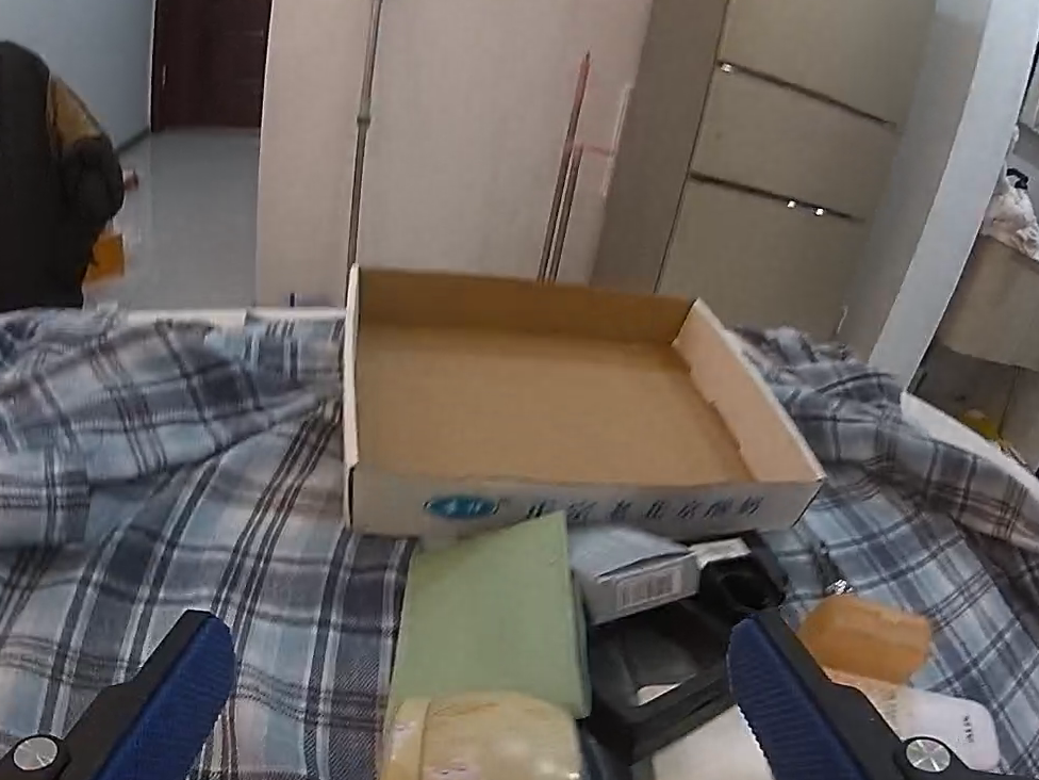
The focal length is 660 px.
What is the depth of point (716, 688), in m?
0.202
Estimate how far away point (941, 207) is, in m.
1.370
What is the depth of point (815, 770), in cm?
7.1
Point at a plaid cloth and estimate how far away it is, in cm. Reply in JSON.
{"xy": [77, 480], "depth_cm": 24.2}
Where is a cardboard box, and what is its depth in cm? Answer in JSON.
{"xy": [496, 403], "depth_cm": 37.7}
